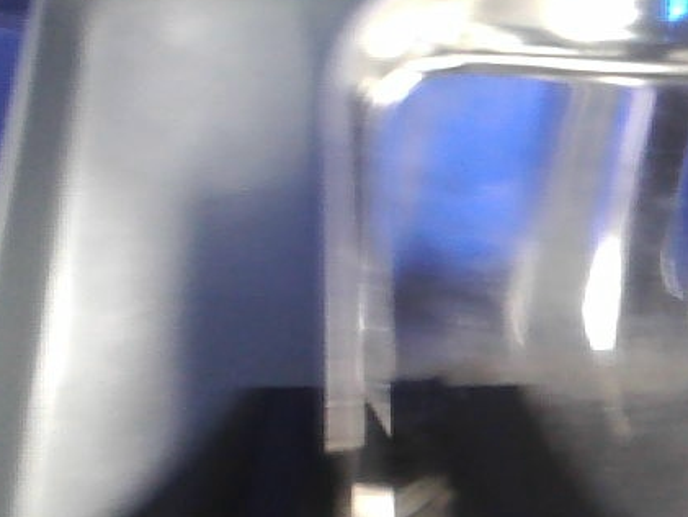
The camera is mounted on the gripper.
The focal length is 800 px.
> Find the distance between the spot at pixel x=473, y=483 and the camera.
83 mm
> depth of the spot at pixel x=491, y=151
186 mm
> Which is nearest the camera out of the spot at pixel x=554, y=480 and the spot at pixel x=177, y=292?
the spot at pixel x=554, y=480
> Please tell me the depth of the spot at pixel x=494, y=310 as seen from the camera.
183 mm
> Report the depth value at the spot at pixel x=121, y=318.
187 mm
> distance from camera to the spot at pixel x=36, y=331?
180 mm
